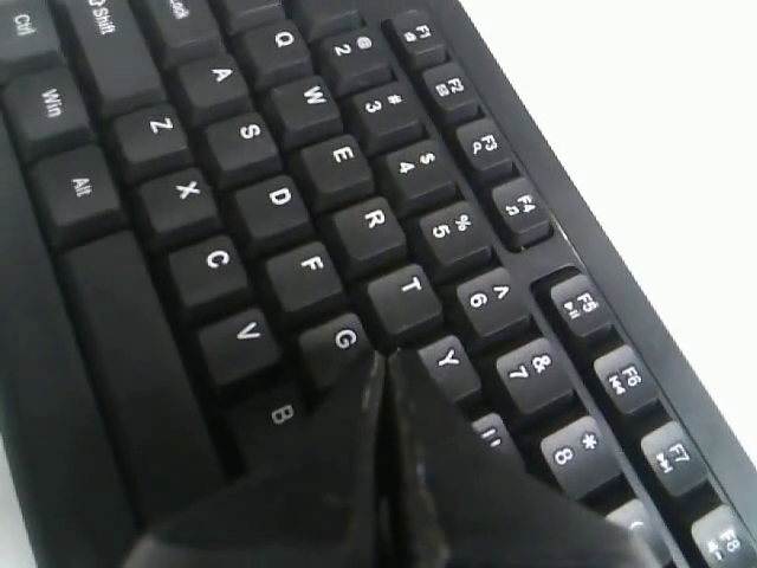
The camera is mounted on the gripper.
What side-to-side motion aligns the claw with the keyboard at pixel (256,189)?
3.0 centimetres to the left

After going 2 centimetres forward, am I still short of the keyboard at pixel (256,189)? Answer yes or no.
yes

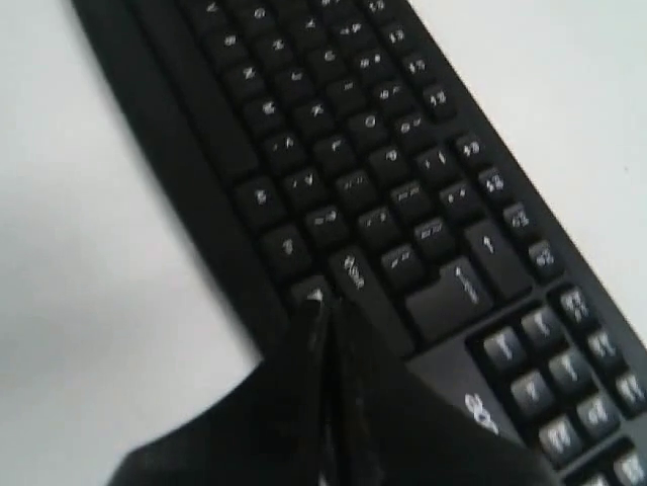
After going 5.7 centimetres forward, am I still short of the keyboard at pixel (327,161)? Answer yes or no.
yes

